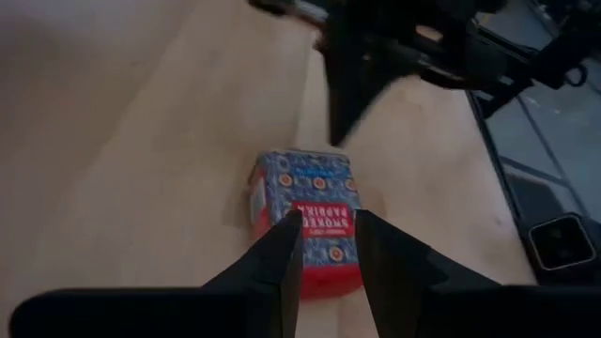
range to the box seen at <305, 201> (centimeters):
17.3
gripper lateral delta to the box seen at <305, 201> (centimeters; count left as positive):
0.9
